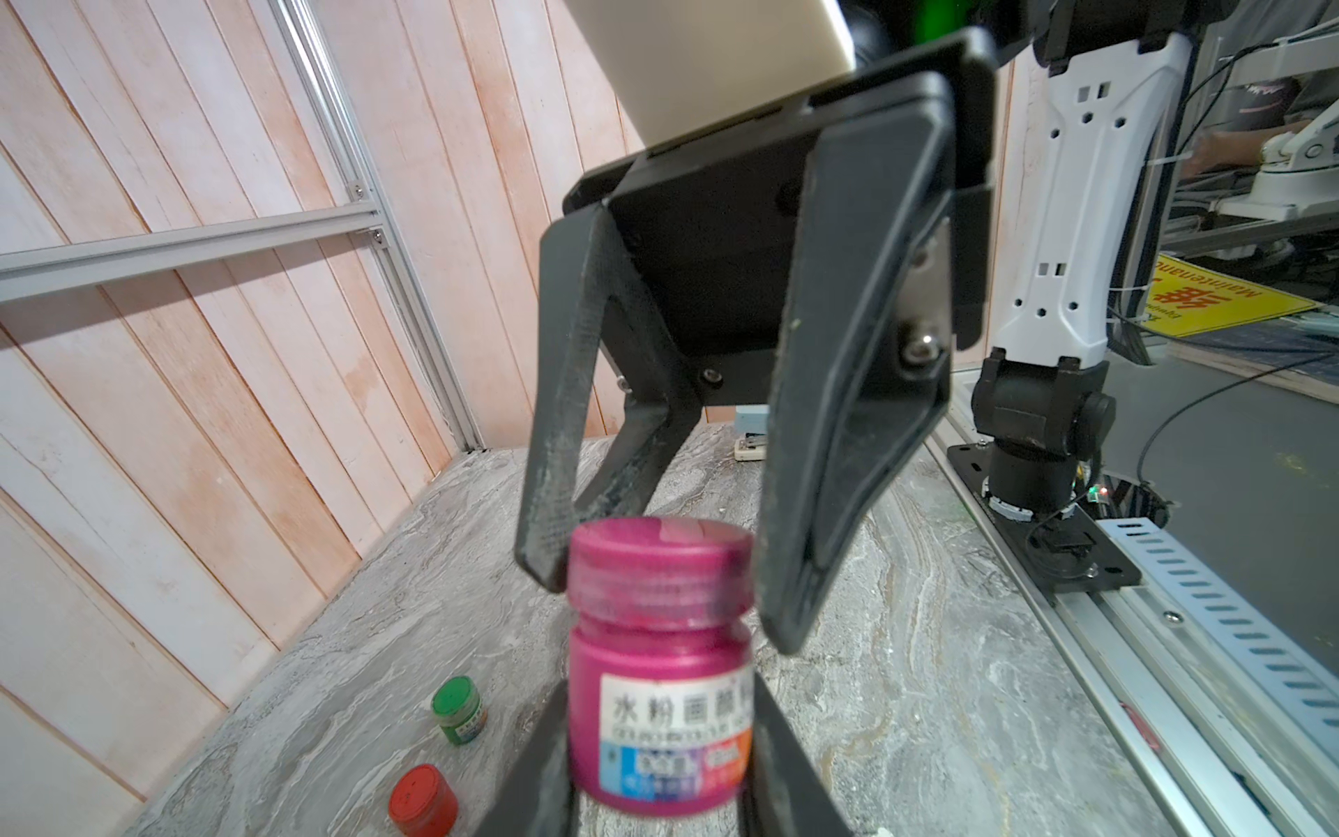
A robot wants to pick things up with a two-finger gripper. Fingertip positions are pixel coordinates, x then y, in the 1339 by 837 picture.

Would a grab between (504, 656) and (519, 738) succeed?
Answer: No

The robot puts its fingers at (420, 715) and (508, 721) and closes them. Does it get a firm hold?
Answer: Yes

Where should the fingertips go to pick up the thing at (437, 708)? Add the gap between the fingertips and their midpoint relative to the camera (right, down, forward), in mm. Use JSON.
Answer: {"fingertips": [[432, 746], [494, 690]], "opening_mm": 54, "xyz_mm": [-155, 216, 375]}

